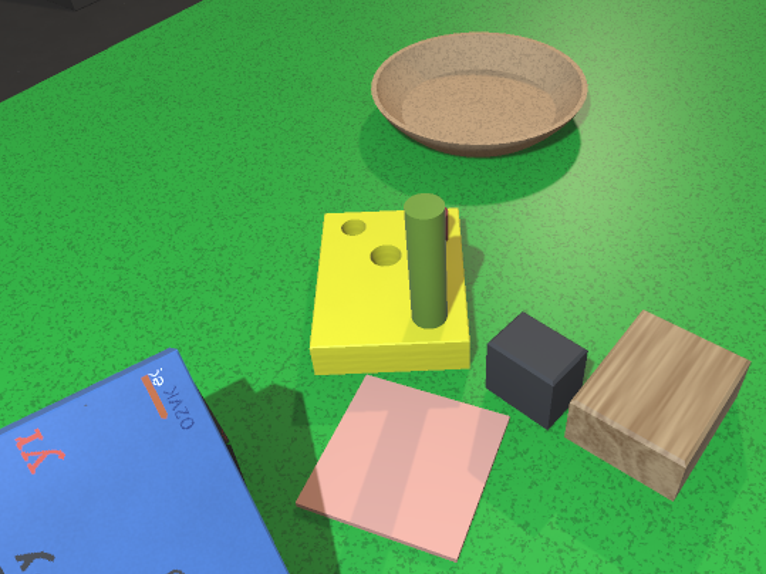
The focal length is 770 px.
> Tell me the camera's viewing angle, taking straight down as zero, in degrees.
45
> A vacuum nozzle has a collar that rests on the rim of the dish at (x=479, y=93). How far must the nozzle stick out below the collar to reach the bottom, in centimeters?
1.6
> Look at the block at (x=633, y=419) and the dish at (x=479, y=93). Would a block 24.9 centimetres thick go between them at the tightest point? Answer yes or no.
no
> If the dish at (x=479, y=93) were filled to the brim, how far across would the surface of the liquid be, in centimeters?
10.8
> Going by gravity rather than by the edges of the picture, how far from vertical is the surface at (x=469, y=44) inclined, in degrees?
35
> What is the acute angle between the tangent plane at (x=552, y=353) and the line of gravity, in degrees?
90
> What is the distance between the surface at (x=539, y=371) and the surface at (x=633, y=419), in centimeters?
3.3
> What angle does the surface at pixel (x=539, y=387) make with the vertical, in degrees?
1
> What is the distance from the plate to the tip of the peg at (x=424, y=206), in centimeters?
5.3
